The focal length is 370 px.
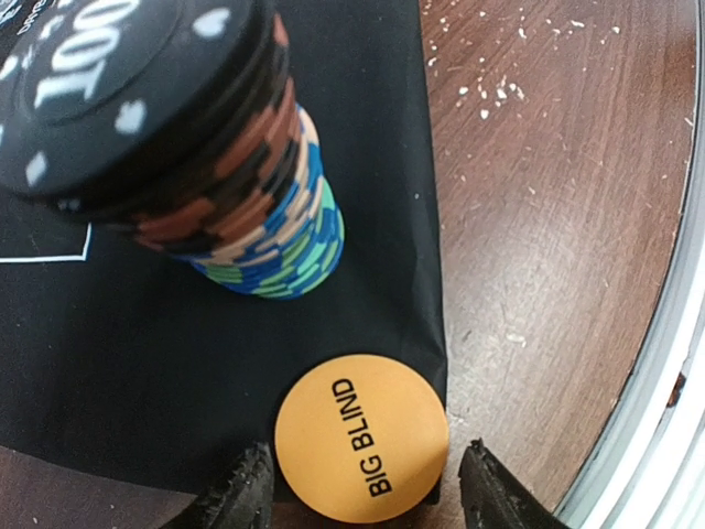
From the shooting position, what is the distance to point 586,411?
0.113 meters

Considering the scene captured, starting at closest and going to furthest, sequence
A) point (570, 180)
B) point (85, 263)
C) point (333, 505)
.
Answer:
point (333, 505)
point (85, 263)
point (570, 180)

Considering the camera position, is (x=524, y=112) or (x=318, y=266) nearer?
(x=318, y=266)

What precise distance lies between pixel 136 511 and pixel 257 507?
2.52 inches

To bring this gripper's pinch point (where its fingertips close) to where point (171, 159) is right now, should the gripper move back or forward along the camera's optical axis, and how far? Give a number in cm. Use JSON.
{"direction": "back", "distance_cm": 6.2}

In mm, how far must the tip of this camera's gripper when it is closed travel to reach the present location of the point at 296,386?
29

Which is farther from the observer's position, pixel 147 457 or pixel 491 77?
pixel 491 77

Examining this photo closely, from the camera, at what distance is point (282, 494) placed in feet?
0.313

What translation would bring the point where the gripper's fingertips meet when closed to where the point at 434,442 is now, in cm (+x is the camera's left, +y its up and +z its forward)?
(-1.9, 0.6, 0.1)

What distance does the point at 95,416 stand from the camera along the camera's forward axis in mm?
96

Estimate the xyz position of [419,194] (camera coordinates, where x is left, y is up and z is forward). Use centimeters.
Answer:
(-1.8, 2.5, 11.3)

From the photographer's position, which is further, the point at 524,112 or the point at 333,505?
the point at 524,112

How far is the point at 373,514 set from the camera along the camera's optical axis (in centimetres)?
8.8

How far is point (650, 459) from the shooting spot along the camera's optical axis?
0.110 metres

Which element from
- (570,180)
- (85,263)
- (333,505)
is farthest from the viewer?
(570,180)

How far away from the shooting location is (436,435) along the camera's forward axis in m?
0.095

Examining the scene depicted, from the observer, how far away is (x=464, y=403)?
0.366ft

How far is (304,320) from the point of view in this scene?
10.9 cm

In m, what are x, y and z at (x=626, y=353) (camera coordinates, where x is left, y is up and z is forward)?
(-0.103, -0.030, 0.118)

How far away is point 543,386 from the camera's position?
11.4 cm

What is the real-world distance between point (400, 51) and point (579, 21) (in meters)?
0.121

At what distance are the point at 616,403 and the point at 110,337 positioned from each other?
18.5 cm

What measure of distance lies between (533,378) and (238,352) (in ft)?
0.318

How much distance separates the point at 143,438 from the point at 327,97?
13.3 centimetres

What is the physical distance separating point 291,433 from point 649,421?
139 millimetres

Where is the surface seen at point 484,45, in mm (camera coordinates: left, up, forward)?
(-54, 102, 138)

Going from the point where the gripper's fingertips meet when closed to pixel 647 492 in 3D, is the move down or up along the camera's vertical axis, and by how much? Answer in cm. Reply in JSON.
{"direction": "down", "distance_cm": 4.0}
